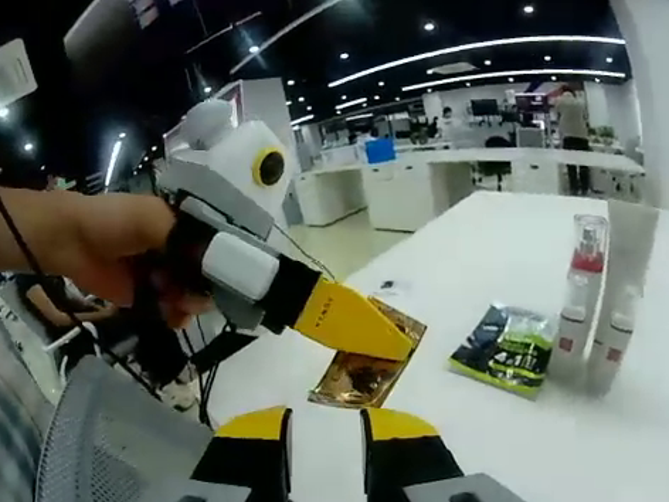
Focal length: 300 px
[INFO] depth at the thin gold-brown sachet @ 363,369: 0.12 metres.
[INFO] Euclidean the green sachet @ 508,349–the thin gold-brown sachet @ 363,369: 0.27 metres.
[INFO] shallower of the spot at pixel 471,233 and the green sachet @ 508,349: The green sachet @ 508,349.
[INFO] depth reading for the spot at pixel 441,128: 4.71 metres.
